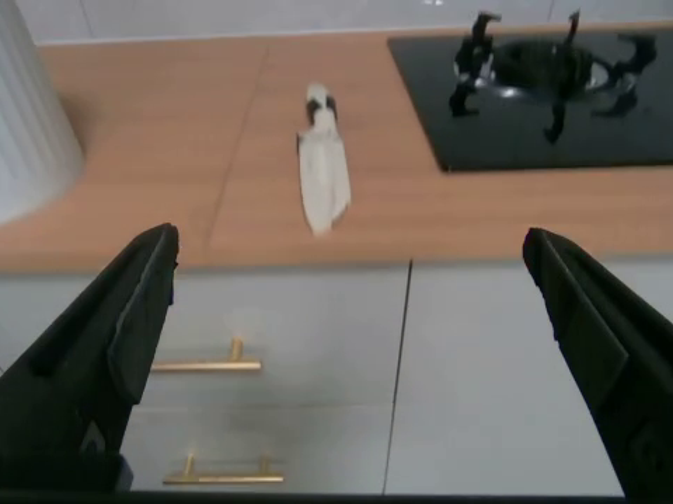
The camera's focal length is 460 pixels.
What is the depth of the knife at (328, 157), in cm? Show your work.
Actual span: about 4.1 cm
Edges: (299, 161), (345, 155)
Span in pixels = sqrt((345 - 299)^2 + (161 - 155)^2) = 46 px
Depth = focal length * actual span / span in pixels = 460 * 4.1 / 46 = 41.0 cm
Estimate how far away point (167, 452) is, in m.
0.56
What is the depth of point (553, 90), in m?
0.53
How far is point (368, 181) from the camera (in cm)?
39.4
